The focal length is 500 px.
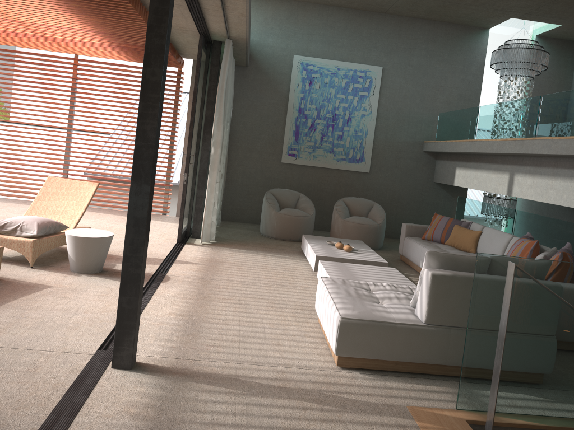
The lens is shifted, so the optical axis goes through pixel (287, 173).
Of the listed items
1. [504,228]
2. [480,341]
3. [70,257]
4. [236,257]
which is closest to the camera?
[480,341]

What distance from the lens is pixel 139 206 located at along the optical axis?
3005 millimetres

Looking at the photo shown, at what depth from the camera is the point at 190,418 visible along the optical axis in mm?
2596

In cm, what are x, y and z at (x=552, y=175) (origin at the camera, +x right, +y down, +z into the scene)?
(322, 2, 600)

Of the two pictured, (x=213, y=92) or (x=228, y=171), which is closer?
(x=213, y=92)

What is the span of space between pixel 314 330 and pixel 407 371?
0.90m

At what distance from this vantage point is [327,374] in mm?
3310

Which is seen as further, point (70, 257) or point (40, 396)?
point (70, 257)

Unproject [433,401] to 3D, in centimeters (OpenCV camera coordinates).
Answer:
(92, 143, 311)

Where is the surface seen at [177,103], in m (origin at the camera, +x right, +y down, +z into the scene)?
(-2.06, -1.31, 9.33)

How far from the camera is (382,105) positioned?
9.58 metres

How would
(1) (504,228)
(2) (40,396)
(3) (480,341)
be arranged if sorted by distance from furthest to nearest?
(1) (504,228), (3) (480,341), (2) (40,396)

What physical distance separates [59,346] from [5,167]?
23.0 ft

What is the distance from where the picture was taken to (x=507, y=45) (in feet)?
30.0

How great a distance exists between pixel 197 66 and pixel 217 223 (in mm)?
3017

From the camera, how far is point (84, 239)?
4.91 metres

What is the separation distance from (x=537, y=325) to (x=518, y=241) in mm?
2442

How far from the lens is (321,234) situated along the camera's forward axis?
921 centimetres

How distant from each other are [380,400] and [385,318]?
56cm

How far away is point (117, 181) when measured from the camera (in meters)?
12.3

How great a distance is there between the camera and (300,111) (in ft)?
30.9

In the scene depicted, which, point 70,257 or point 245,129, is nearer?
point 70,257

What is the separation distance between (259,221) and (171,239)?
8.39 ft
